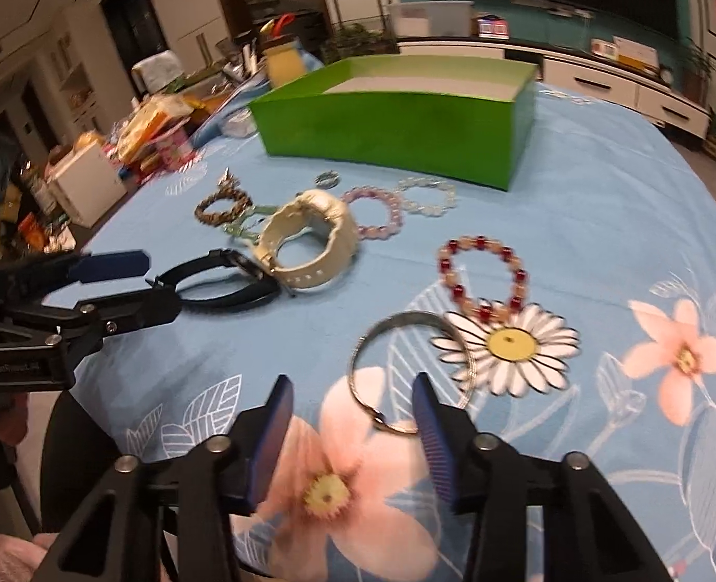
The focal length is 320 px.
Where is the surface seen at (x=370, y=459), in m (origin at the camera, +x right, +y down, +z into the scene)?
(0.006, 0.071, 0.123)

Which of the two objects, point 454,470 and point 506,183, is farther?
point 506,183

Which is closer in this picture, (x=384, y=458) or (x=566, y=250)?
(x=384, y=458)

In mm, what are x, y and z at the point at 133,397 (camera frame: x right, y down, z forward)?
(-144, 67, 161)

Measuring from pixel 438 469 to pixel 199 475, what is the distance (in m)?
0.065

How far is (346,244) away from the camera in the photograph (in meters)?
0.179

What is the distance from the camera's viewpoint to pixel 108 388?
0.169 meters

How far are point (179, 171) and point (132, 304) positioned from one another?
0.378 m

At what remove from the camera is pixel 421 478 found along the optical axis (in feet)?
0.372

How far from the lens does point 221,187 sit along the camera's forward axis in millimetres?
312

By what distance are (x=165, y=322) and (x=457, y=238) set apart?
17.7 cm

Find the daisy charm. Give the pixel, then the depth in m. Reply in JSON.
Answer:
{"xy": [511, 346], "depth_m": 0.143}

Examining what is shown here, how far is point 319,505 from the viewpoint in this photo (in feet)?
0.367

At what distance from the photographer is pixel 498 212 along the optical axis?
0.209 metres

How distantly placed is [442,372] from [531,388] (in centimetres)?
4.4

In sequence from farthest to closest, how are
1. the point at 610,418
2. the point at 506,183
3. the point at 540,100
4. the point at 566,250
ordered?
the point at 540,100
the point at 506,183
the point at 566,250
the point at 610,418

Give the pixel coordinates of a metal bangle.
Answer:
(410, 372)

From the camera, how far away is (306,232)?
0.230m

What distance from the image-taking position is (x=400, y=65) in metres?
0.360
